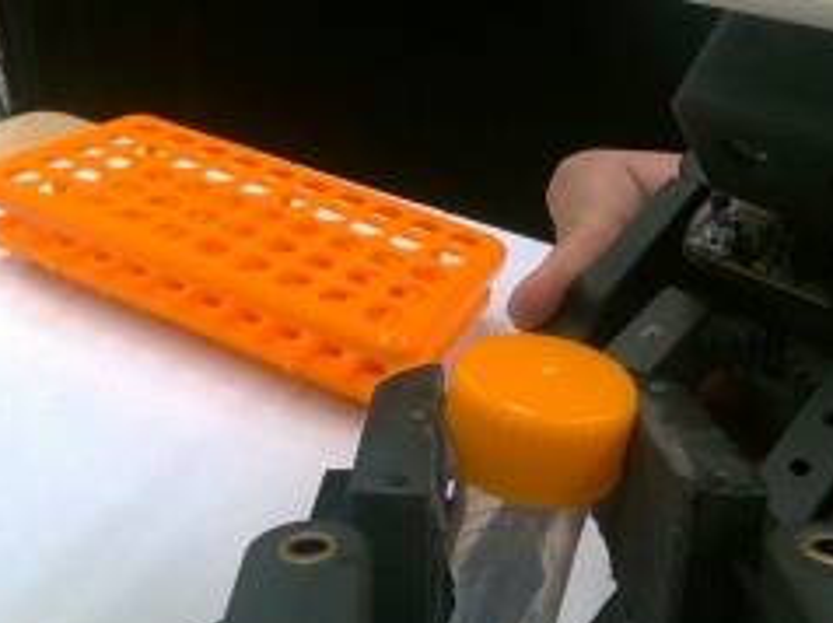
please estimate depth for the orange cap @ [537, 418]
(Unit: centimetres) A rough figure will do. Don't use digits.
Nine centimetres

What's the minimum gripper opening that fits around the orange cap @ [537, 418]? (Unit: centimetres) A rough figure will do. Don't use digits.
Two centimetres

